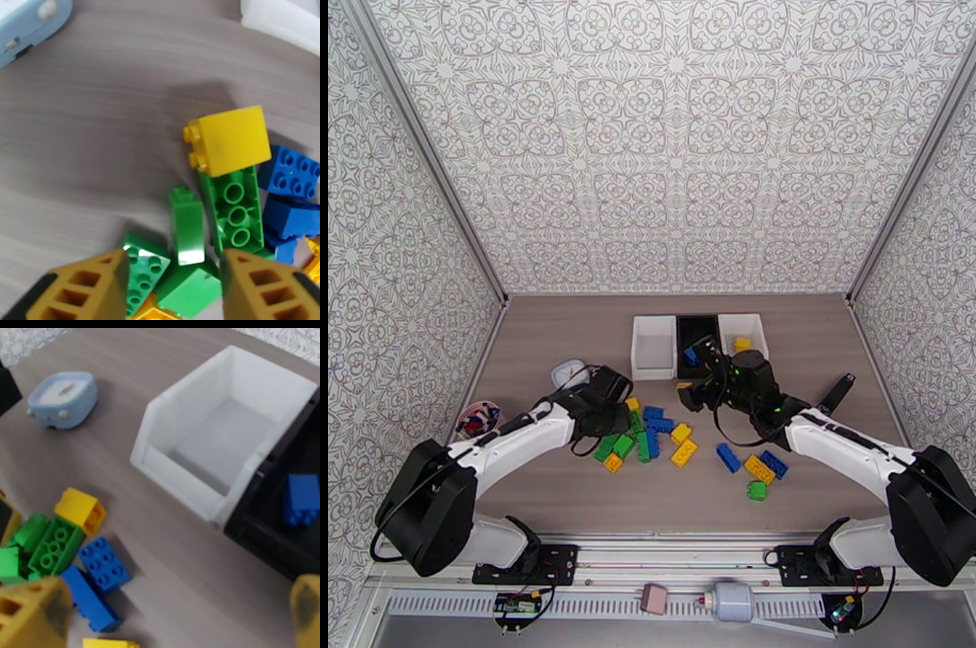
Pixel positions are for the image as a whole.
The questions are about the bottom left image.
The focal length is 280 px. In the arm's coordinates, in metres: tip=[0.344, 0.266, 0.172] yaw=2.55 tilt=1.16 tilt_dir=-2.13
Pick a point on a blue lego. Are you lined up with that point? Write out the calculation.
Blue lego: at (301, 499)
Where the gripper would land if it went straight down: (202, 625)
Error right in the picture ~ 0.098 m
Error up in the picture ~ 0.105 m
Picture right, in the arm's axes = (cos(yaw), sin(yaw)) = (cos(2.55), sin(2.55)) = (-0.830, 0.558)
Picture up, in the arm's axes = (-sin(yaw), cos(yaw)) = (-0.558, -0.830)
Move = error right * picture right + error up * picture up = 0.098 * (-0.830, 0.558) + 0.105 * (-0.558, -0.830) = (-0.140, -0.032) m
Target = tip + move = (0.344, 0.266) + (-0.140, -0.032) = (0.204, 0.234) m
Length of the move = sqrt((-0.140)**2 + (-0.032)**2) = 0.144 m
Lined up (within 0.02 m)? 0.144 >= 0.02, so no
